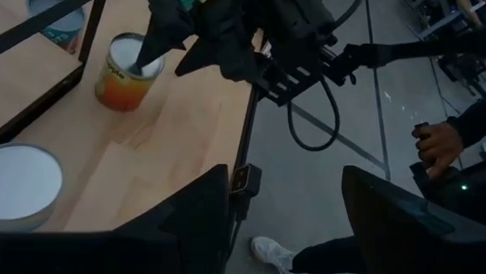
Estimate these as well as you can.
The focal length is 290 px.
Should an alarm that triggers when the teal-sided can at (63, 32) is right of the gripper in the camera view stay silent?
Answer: yes
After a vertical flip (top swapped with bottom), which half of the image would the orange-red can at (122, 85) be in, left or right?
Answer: left
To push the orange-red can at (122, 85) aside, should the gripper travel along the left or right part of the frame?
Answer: left
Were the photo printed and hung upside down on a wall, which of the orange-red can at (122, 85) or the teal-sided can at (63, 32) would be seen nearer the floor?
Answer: the teal-sided can
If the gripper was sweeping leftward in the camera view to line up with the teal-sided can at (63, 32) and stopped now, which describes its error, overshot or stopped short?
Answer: stopped short
